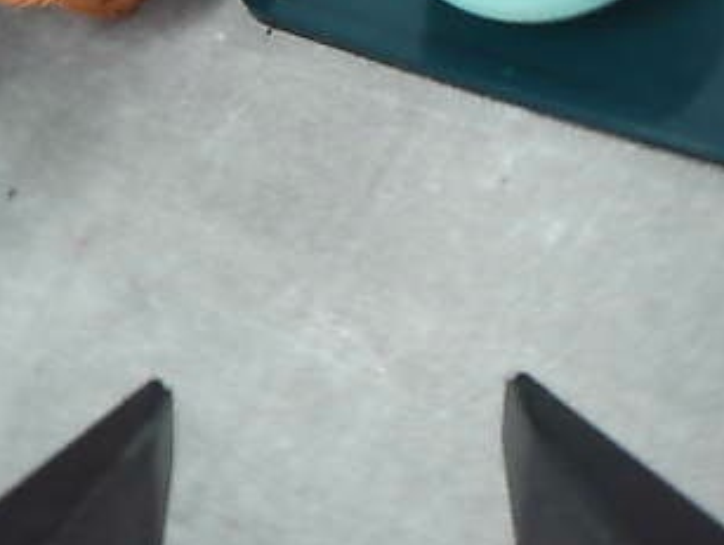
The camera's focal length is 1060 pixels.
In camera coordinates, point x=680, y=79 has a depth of 14 in.
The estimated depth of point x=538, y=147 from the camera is 14 in.
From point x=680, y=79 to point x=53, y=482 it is 12 in.
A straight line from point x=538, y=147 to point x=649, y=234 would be 2 in long.
